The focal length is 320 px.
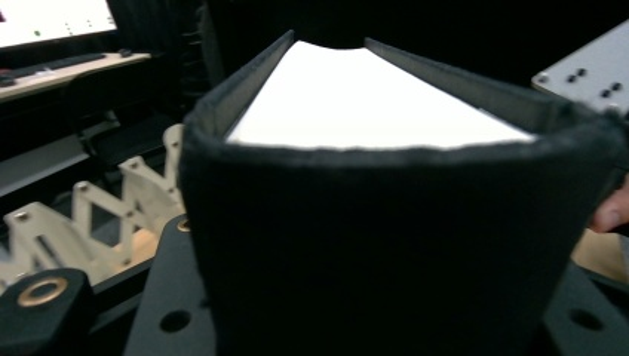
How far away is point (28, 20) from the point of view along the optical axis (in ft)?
4.746

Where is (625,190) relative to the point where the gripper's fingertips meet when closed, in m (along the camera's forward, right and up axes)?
(0.108, 0.203, -0.006)

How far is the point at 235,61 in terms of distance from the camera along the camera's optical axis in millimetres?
1393

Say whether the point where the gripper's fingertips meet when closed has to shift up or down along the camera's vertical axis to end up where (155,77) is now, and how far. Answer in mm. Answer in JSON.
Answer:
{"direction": "up", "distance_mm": 430}

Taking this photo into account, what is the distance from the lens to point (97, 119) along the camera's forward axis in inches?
69.65

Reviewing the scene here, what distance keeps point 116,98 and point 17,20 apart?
25.99 inches

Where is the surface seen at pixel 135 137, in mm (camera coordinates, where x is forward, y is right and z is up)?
(1555, -868, 200)

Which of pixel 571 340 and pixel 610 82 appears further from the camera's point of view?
pixel 610 82

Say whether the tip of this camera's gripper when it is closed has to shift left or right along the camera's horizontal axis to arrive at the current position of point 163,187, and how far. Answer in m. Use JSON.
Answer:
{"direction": "left", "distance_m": 0.199}

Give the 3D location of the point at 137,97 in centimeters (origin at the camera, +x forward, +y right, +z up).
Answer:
(133.8, -74.1, 34.0)

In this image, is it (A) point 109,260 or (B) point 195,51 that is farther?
(B) point 195,51

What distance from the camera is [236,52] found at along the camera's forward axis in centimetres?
138.4

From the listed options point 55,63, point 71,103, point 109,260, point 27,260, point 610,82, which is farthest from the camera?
point 55,63

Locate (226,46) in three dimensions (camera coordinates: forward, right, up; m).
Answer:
(1.346, -0.370, 0.552)

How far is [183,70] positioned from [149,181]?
5.450ft

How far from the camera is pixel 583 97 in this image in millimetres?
207

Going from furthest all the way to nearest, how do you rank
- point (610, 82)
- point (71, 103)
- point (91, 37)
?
point (91, 37) > point (71, 103) > point (610, 82)

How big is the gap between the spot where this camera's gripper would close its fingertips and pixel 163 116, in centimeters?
191.1

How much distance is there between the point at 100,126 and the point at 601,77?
2093 mm

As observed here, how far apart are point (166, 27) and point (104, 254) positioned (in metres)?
1.916

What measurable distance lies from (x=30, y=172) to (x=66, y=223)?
1.720 m

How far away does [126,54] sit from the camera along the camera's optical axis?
4.954 feet

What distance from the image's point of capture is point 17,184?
5.038ft

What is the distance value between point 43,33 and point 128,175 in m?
1.705

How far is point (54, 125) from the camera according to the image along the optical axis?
1690 millimetres

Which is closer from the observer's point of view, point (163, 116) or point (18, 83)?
point (18, 83)

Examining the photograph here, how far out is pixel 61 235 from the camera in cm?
31.7
